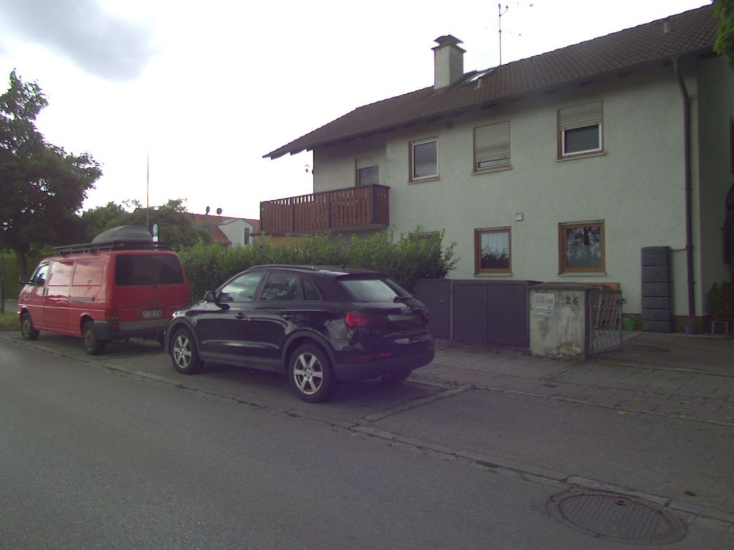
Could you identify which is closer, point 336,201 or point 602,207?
point 602,207

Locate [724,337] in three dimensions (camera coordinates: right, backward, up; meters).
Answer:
(7.23, -12.12, -1.22)

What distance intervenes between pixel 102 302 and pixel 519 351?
24.1 feet

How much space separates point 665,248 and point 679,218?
66 centimetres

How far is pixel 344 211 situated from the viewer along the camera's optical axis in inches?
705

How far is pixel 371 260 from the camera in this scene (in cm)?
1211

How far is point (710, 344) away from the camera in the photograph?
11.6 meters

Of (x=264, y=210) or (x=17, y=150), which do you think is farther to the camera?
(x=264, y=210)

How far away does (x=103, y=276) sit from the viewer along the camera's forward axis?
9.55 meters

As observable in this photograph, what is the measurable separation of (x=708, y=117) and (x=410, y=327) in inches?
407

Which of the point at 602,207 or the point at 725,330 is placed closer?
the point at 725,330

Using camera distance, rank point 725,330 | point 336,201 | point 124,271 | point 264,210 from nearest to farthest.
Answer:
point 124,271 < point 725,330 < point 336,201 < point 264,210

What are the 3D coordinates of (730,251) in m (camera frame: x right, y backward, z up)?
(8.86, -14.57, 0.57)

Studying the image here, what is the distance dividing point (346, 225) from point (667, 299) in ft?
29.1

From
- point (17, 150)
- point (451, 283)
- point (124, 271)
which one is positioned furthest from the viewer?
point (17, 150)

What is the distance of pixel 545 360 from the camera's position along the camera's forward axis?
975 cm

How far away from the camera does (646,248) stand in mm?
12988

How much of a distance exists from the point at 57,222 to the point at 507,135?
41.1ft

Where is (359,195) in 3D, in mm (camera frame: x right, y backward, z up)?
(-261, -17217, 2387)

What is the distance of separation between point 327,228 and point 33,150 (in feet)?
29.4

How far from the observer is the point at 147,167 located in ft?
60.7

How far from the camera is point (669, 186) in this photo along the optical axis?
12.7 meters

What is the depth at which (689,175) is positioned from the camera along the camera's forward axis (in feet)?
41.0
